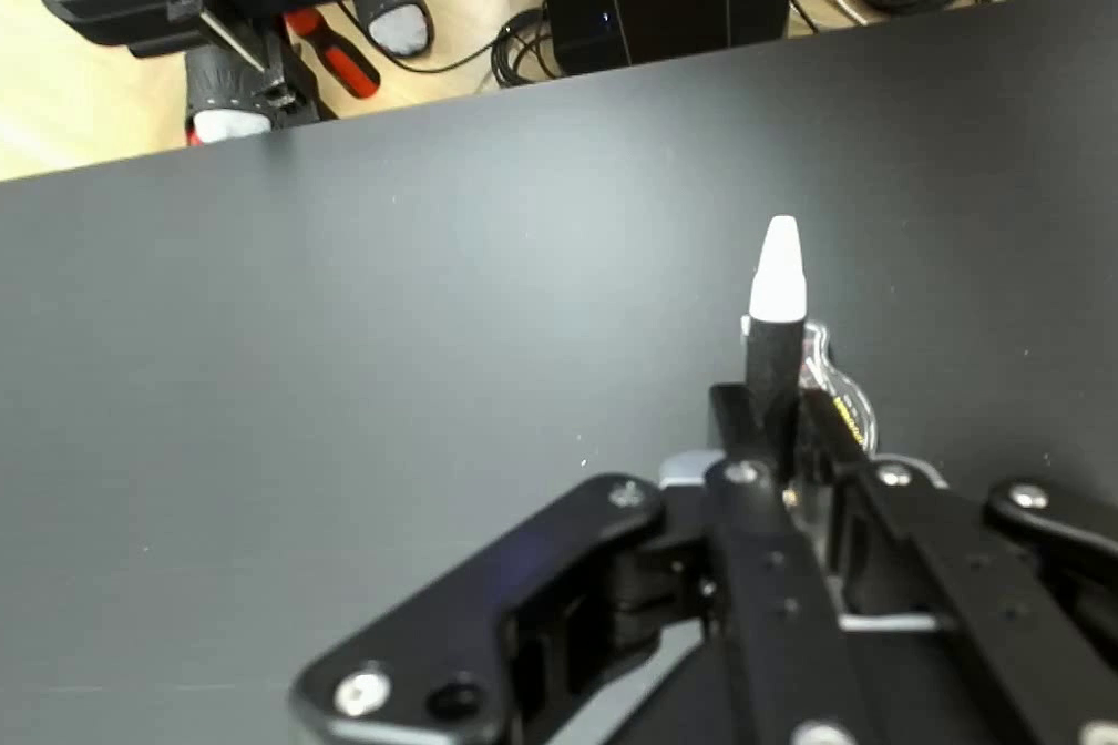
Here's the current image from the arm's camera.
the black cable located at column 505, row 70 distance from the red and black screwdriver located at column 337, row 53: 31.3 inches
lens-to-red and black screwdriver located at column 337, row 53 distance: 22.4 inches
